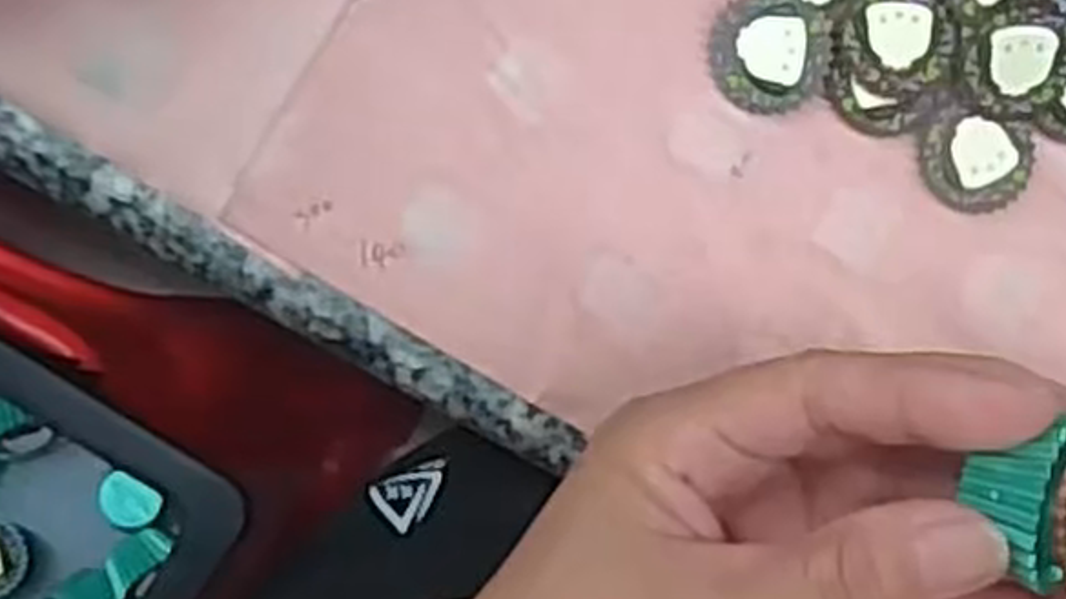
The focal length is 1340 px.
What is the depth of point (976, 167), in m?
0.326
